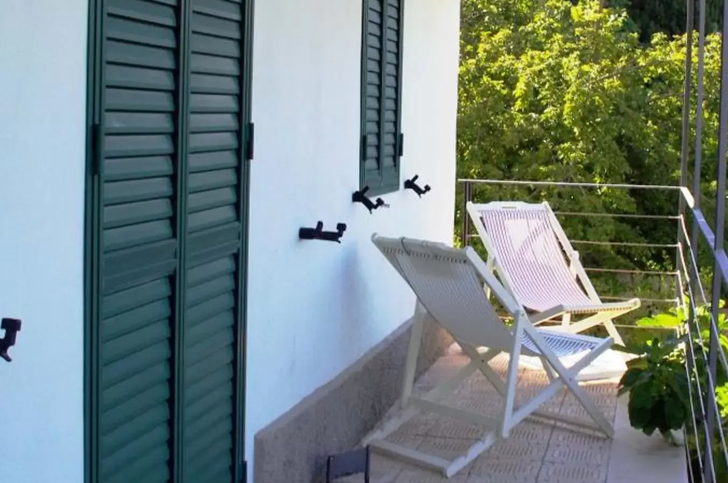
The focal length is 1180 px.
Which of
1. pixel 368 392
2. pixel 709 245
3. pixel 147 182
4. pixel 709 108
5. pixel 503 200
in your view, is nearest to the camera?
pixel 147 182

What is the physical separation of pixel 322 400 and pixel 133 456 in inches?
56.9

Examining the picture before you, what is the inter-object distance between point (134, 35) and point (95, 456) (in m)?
0.93

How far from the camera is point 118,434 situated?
272 centimetres

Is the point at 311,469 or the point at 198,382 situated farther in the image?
the point at 311,469

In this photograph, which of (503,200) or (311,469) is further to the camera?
(503,200)

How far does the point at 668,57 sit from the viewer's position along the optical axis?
12.3m

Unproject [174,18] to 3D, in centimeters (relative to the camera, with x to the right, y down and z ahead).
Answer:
(-46, -55, 289)

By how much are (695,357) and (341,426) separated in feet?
4.32

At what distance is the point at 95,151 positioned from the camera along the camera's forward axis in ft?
8.26

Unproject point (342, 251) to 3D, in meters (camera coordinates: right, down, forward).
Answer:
(-0.08, 0.04, 4.56)

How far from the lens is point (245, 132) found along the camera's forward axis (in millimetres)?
3413

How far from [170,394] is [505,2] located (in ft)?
35.1

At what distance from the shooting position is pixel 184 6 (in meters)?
2.92

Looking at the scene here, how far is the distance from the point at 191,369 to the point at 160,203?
1.59 feet

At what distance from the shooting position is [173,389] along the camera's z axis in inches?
118

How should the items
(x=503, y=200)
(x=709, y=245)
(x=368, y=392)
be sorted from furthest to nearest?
(x=503, y=200)
(x=368, y=392)
(x=709, y=245)

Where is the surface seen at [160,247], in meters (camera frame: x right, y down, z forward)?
(-0.48, 0.01, 2.87)

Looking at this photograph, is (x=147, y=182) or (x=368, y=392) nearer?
(x=147, y=182)

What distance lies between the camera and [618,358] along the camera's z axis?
6251mm

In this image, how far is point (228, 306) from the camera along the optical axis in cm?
337

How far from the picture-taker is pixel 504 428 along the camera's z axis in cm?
439

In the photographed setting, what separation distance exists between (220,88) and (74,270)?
2.95ft
